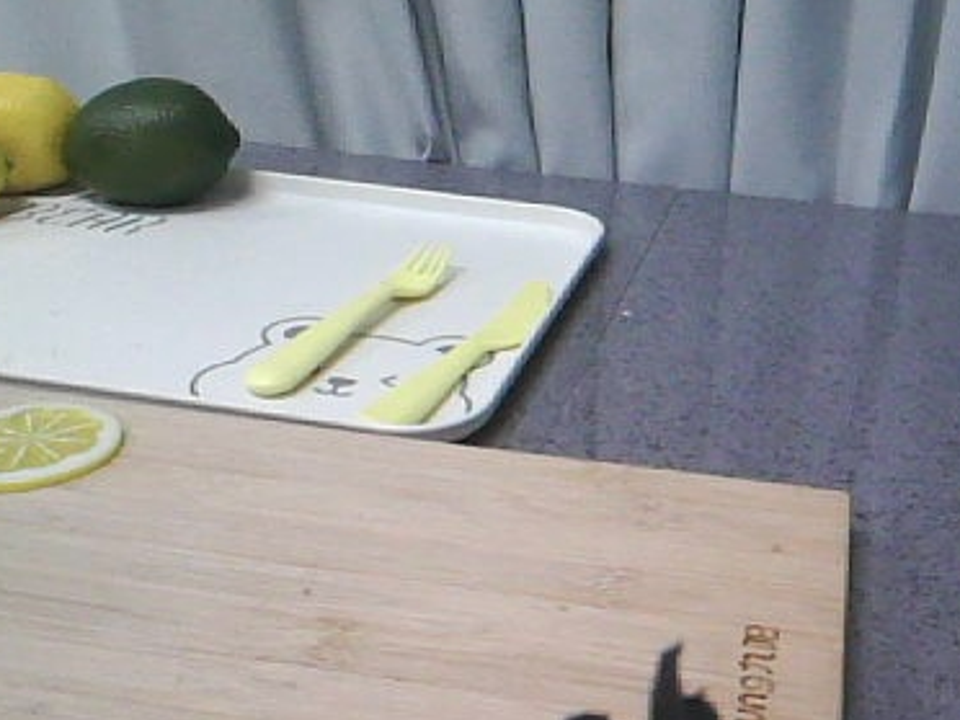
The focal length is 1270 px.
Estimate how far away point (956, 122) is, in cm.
73.3
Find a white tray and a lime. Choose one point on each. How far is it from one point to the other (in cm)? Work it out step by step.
White tray: at (78, 292), depth ≈ 59.6 cm
Lime: at (153, 140), depth ≈ 66.5 cm
Gap across the image ≈ 8.9 cm
Depth gap = 66.5 - 59.6 = 6.9 cm
Distance = sqrt(gap across the image^2 + depth gap^2) = sqrt(8.9^2 + 6.9^2) = 11.3 cm
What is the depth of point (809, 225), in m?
0.741
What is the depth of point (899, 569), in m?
0.433
